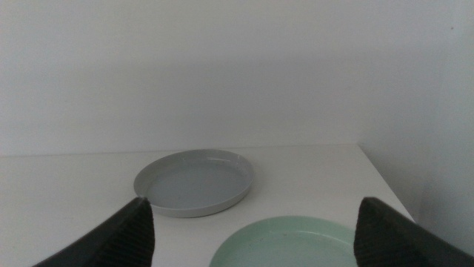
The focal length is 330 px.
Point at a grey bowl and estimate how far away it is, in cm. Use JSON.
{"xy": [194, 182], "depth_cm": 54.2}
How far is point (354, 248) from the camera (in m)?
0.121
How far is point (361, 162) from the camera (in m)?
0.583
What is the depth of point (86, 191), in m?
0.527
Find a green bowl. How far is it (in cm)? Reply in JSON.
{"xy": [288, 241], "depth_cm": 39.5}
